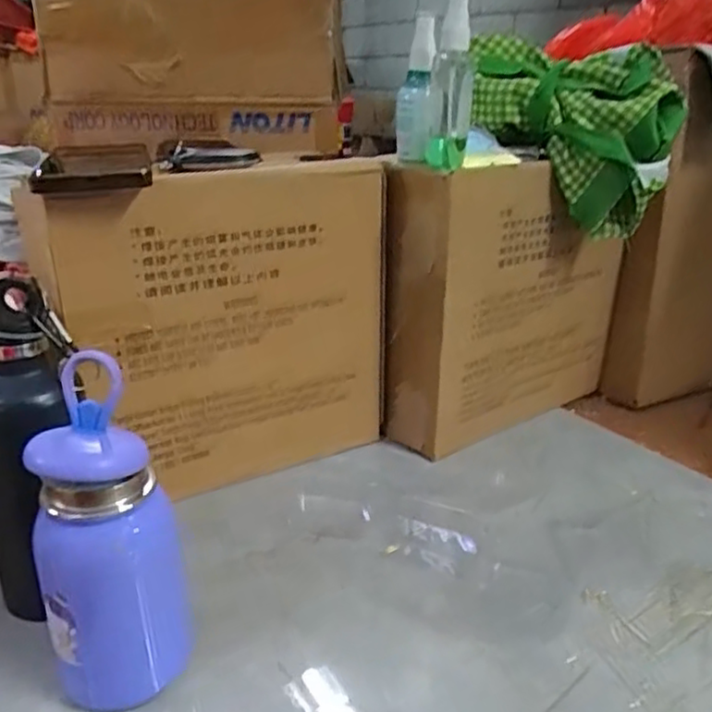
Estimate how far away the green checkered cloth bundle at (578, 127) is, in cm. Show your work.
Edge pixels: (471, 116), (686, 116)
True size ≈ 20.6 cm
Size in the image = 686 − 471 = 215 px
Focal length ≈ 690 px
Depth = focal length × true size / size in the image = 690 × 20.6 / 215 = 66.1 cm
